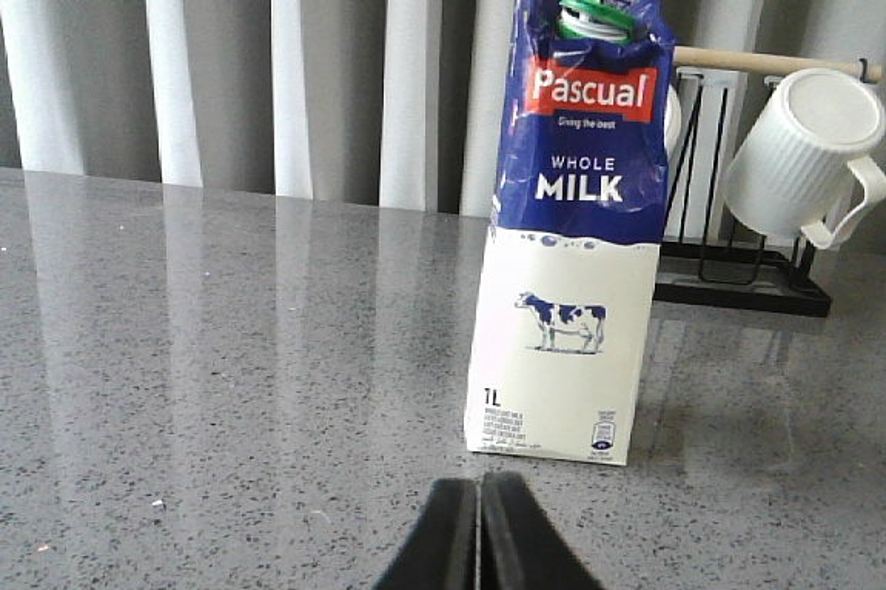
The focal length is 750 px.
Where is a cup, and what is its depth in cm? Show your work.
Pixel: (820, 127)
Edges: (756, 124), (878, 201)
Apparent size = sqrt((878 - 756)^2 + (201 - 124)^2) = 144 px
Actual size ≈ 9.5 cm
Depth = focal length * actual size / apparent size = 750 * 9.5 / 144 = 49.5 cm
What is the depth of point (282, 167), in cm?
74.9
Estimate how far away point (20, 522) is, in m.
0.28
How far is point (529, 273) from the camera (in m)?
0.30
